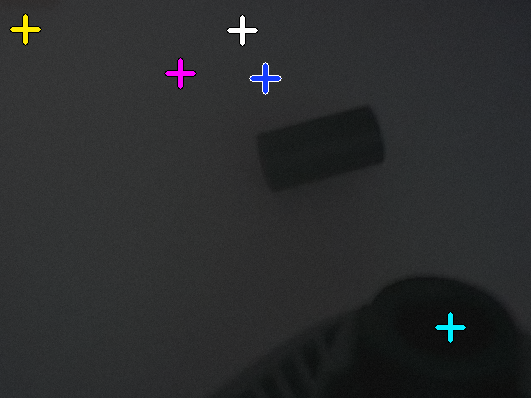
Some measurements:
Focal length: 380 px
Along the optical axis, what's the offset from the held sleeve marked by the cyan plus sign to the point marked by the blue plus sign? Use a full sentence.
From the camera, the point marked by the blue plus sign is more distant than the held sleeve marked by the cyan plus sign by 10.9 cm.

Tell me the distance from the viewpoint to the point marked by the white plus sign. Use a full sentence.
Relative to the camera, the point marked by the white plus sign sits at a depth of 18.8 cm.

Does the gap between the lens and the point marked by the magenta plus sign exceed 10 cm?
Yes

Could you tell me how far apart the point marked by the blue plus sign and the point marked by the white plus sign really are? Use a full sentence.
Going straight from the point marked by the blue plus sign to the point marked by the white plus sign covers 2.7 cm.

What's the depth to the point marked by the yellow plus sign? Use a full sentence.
The camera depth at the point marked by the yellow plus sign is 19.0 cm.

